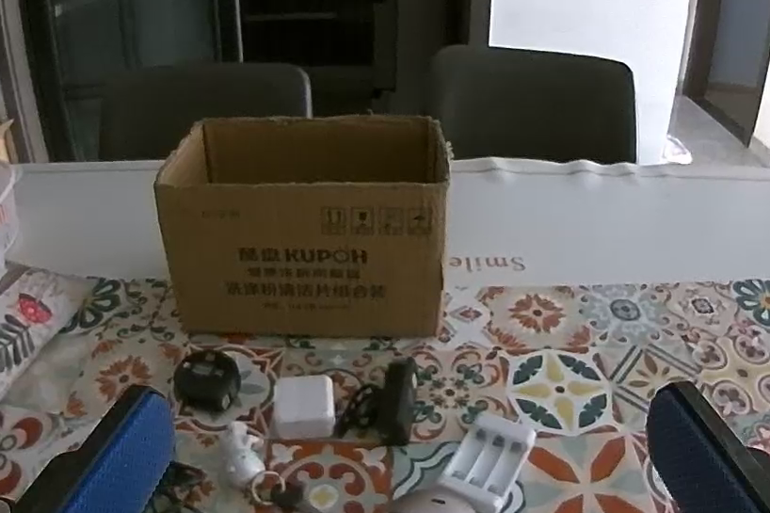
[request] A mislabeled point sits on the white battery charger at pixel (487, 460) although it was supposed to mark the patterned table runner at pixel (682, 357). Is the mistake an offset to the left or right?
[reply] Left
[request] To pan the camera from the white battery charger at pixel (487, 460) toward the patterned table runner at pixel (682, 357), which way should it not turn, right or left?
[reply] Left
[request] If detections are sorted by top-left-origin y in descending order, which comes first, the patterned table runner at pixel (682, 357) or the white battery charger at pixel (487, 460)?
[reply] The white battery charger
